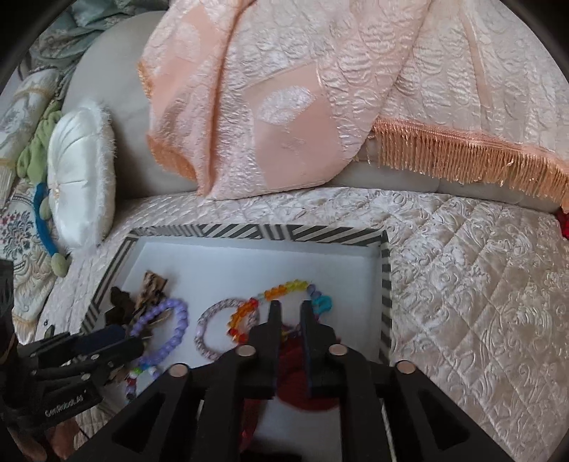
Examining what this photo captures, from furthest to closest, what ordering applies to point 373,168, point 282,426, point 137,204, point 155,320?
point 137,204
point 373,168
point 155,320
point 282,426

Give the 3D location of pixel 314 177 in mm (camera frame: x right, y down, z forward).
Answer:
(31, -84, 237)

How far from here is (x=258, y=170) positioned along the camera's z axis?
249 mm

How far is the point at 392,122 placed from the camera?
159 mm

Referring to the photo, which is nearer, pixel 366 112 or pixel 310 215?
pixel 366 112

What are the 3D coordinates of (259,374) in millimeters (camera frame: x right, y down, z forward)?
(-10, 44, 71)

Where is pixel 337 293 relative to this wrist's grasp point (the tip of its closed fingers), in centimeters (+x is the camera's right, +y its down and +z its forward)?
(4.0, -0.3, 4.3)

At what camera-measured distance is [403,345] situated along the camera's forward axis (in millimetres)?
136

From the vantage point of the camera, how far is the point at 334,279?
18.0 centimetres

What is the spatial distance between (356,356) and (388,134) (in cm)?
19.2

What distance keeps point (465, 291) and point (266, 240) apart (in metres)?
0.190

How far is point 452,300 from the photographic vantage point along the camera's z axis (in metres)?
0.140

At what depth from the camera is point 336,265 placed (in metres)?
0.187

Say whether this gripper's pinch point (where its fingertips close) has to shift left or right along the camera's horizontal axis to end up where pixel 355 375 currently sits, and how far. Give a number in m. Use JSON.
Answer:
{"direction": "right", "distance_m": 0.022}

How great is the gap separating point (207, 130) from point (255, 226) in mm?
155

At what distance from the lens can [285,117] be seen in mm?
191

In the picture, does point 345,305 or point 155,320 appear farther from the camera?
point 155,320

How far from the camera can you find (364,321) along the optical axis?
0.504ft

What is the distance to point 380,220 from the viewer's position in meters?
0.211

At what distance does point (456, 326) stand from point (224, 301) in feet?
0.666

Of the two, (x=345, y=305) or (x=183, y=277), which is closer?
(x=345, y=305)

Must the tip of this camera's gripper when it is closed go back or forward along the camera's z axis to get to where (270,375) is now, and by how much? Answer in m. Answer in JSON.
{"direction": "back", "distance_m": 0.059}

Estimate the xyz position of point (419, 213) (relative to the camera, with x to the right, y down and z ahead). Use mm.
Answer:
(142, -42, 202)

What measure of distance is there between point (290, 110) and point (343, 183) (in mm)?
108

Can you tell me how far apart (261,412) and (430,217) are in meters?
0.239

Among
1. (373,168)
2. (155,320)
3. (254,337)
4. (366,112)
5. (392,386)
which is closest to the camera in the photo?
(392,386)

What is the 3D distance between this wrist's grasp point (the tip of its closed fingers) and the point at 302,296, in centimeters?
5.0
